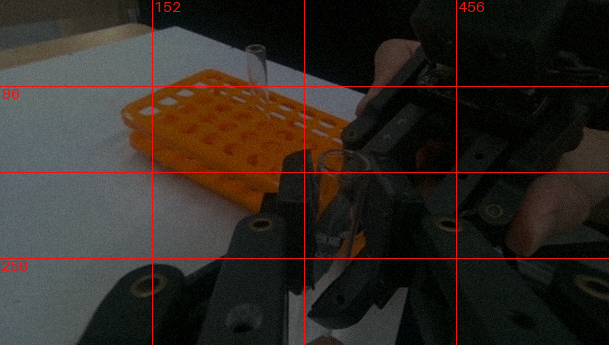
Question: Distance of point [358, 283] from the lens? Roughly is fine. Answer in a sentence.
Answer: It's roughly 10 centimetres from the lens.

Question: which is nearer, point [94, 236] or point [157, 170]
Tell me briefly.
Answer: Point [94, 236], it seems.

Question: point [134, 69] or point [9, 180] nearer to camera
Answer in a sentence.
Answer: It looks like point [9, 180] is nearer.

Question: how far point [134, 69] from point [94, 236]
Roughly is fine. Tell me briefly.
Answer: roughly 28 centimetres

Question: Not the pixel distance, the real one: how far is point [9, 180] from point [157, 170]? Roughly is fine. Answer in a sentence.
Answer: It's about 11 centimetres.

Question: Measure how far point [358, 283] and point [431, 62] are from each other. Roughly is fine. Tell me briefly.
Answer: About 10 centimetres.

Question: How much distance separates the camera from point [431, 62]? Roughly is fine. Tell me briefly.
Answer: Approximately 14 centimetres.

